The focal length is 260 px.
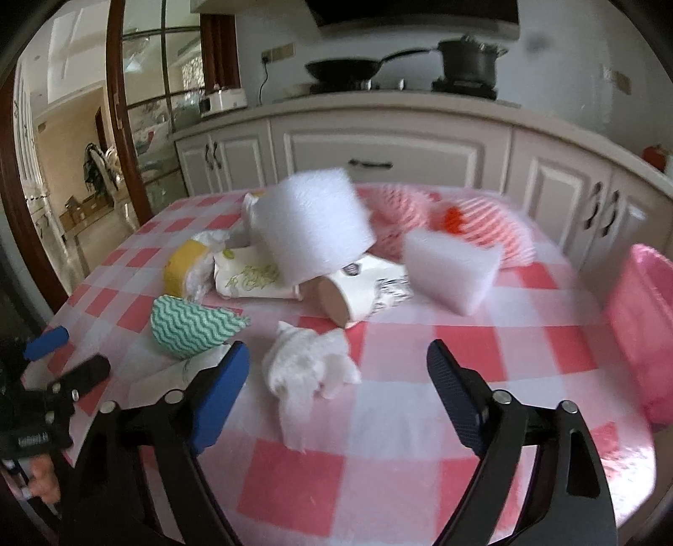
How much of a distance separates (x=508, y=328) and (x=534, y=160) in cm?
51.2

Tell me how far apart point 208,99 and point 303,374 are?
1.518 meters

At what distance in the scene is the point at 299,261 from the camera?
17.7 centimetres

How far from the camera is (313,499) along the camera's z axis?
0.107 m

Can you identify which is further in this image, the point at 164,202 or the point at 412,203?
the point at 164,202

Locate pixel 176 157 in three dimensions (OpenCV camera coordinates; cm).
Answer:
(-103.2, -76.1, 127.8)

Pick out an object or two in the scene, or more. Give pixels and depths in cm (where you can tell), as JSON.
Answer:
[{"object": "pink bag", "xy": [644, 319]}, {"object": "paper cup", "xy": [353, 298], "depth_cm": 17.7}, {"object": "crumpled white tissue", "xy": [311, 370], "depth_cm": 14.4}]

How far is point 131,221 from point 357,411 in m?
2.355

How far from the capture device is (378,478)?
116 millimetres

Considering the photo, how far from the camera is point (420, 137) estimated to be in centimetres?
56.9

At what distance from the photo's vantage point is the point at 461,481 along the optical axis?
10.5 centimetres

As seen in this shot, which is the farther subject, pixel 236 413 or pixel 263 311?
pixel 263 311

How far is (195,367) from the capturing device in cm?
14.7

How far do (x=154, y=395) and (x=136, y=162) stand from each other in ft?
4.985

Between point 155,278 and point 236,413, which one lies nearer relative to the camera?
point 236,413

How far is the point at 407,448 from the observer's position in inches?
5.11

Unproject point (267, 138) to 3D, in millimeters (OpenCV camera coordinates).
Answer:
(-254, -494, 803)

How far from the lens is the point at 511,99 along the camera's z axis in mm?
708
